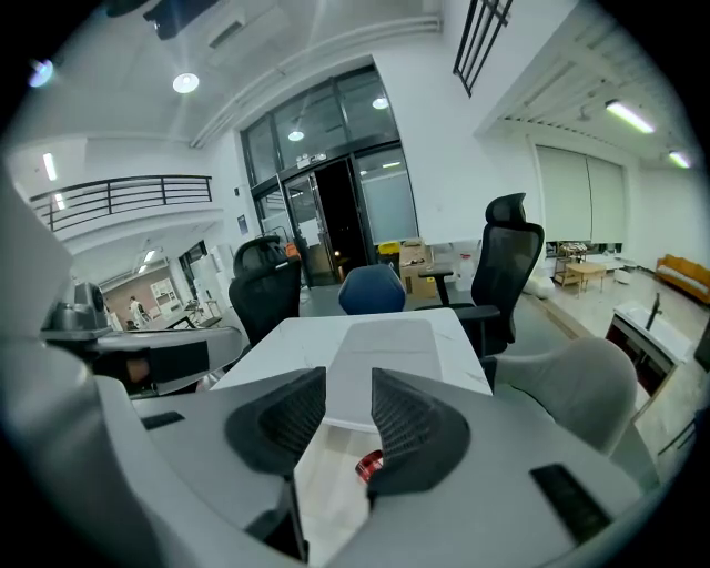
When point 438,266 and the box at 389,355 are compared by distance to the camera, the closer is the box at 389,355.
For point 200,236 versus point 442,159, closer to the camera is point 442,159.
Looking at point 324,214 and point 423,367, what sits nearer the lens is point 423,367.
The range from the camera to point 377,165 is 263 cm.
The distance from the camera to point 374,354 comes out to 31 cm.
The box at 389,355 and point 438,266 sit about 243 cm from each other.
